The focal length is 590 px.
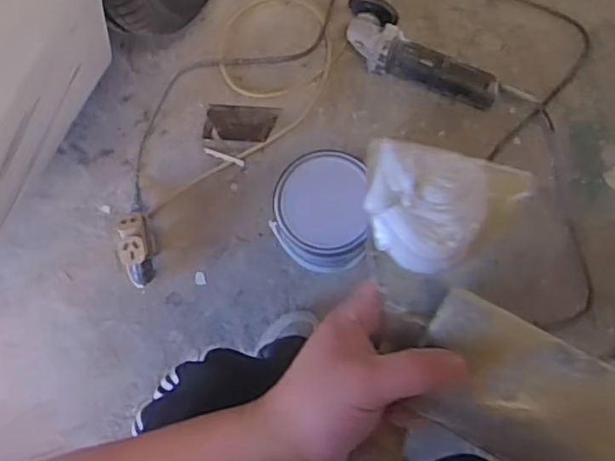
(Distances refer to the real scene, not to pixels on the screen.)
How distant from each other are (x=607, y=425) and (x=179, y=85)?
2.962ft

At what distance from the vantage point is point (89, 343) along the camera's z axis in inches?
38.21

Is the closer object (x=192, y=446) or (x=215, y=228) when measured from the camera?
(x=192, y=446)

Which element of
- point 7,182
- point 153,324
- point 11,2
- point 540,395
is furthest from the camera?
point 153,324

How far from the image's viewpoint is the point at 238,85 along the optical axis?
105.8 centimetres

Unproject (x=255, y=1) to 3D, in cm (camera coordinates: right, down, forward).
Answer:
(-9.7, -42.3, 108.0)

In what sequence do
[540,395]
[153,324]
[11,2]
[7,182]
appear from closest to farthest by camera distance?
[540,395]
[11,2]
[7,182]
[153,324]

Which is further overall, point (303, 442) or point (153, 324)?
point (153, 324)

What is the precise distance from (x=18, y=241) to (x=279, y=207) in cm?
48.2

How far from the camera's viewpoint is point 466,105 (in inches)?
39.86

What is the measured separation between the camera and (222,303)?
0.975 m

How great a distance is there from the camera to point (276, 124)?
1.041 metres

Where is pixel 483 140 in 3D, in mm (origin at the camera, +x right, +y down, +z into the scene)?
(299, -153, 1023)

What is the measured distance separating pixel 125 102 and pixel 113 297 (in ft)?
1.160

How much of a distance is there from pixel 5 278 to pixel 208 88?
1.593 feet

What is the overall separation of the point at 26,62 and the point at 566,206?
2.803 feet

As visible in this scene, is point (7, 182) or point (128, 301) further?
point (128, 301)

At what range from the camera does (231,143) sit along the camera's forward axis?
1028 millimetres

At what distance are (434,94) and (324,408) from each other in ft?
2.628

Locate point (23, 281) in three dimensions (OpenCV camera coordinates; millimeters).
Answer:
(-490, 88, 983)

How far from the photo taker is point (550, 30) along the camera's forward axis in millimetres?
1030

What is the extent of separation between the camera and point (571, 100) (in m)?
1.051

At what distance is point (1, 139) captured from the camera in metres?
0.570
